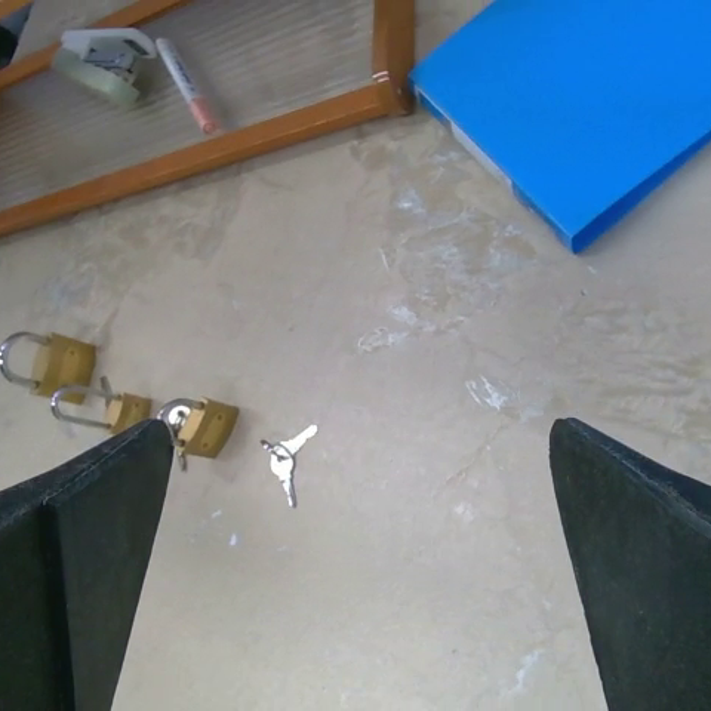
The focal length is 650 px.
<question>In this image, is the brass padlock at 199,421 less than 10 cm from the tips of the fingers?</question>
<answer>no</answer>
